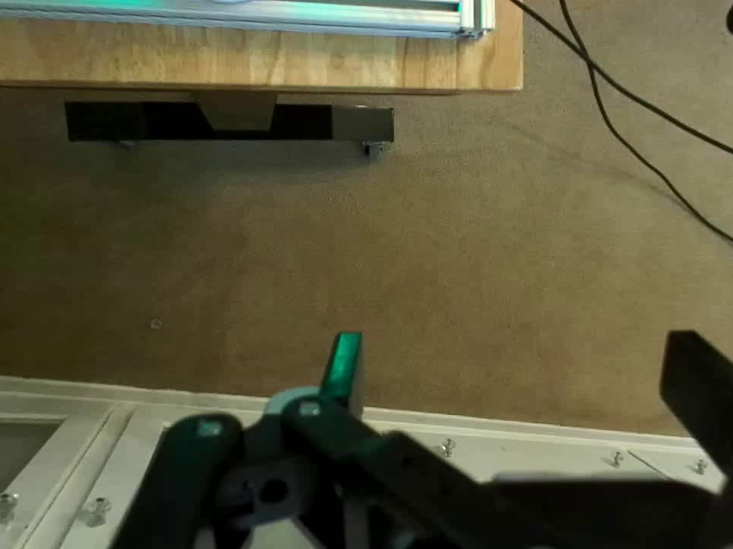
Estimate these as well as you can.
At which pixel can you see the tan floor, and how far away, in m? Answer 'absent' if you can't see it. 492,267, 1.036m
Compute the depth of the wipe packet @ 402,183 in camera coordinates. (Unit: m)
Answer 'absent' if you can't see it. absent
